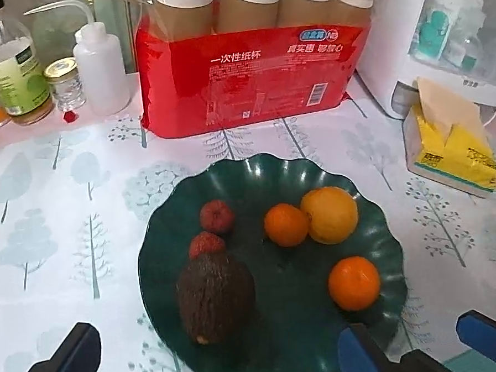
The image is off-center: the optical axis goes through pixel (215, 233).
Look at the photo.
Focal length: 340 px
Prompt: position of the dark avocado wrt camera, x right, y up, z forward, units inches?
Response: (0.0, -1.7, 9.3)

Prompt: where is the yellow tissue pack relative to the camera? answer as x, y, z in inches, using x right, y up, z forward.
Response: (11.5, 4.7, 13.0)

